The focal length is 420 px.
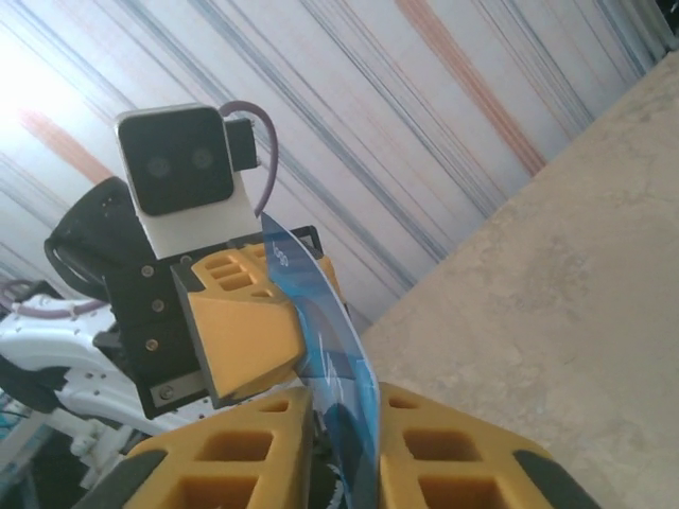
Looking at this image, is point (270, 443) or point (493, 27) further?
point (493, 27)

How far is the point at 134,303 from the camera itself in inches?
6.77

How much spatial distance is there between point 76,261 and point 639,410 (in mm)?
402

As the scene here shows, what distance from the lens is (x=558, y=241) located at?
51.1cm

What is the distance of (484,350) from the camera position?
47.6 cm

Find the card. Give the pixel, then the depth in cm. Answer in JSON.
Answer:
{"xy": [320, 308], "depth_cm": 9.6}

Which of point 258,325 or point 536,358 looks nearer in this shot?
point 258,325

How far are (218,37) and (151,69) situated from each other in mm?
110

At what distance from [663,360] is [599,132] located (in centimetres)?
40.8

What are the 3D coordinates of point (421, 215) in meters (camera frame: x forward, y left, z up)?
(0.727, -0.147, 0.063)

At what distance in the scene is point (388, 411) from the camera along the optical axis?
0.250 ft

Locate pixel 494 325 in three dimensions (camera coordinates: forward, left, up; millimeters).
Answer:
(493, -187, -87)

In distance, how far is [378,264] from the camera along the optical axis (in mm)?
748

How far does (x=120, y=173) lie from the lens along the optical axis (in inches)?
25.86

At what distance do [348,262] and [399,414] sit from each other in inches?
26.23

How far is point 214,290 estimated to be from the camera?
0.131 meters

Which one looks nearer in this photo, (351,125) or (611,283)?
(611,283)

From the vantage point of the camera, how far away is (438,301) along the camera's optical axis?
2.010 ft
